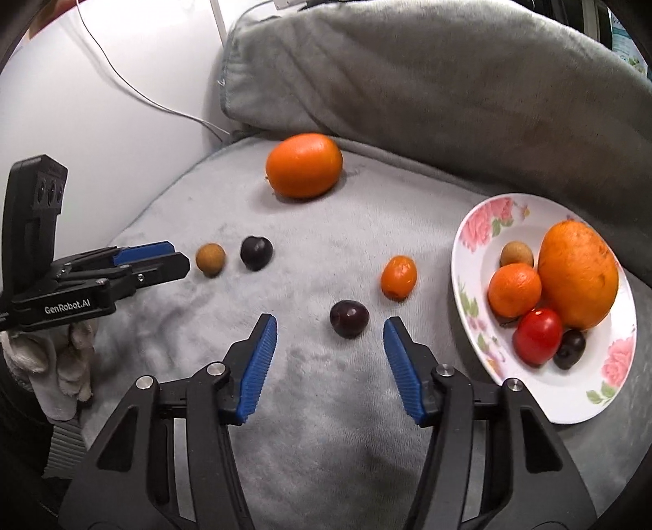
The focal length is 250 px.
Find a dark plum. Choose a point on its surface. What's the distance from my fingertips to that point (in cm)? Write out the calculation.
Where the fingertips would meet: at (330, 326), depth ≈ 12.9 cm
Dark plum: at (349, 319), depth ≈ 14.2 cm
Forward = object depth - fingertip depth = 14.2 - 12.9 = 1.3 cm
Right of the fingertips ≈ 1.2 cm
Down from the fingertips ≈ -0.1 cm
Distance = sqrt(forward^2 + right^2 + down^2) = sqrt(1.3^2 + 1.2^2 + (-0.1)^2) = 1.8 cm
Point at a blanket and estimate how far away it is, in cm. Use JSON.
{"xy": [318, 407], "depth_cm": 12.4}
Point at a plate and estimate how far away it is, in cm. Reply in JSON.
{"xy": [481, 228], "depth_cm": 15.6}
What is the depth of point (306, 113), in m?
0.304
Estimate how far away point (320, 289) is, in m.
0.176
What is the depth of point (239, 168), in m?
0.314
